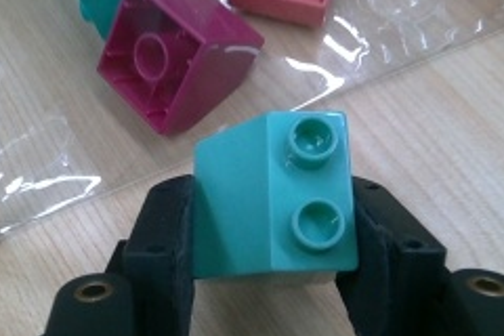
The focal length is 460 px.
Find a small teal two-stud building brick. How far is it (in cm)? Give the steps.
Position in the image: (274, 194)
Endpoints: (275, 114), (275, 271)
Size in the image = 271 - 114 = 157 px
Physical size ≈ 2.8 cm
Depth = focal length × physical size / size in the image = 460 × 2.8 / 157 = 8.2 cm
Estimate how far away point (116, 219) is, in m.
0.132
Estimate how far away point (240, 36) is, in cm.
12.8
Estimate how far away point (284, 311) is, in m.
0.121
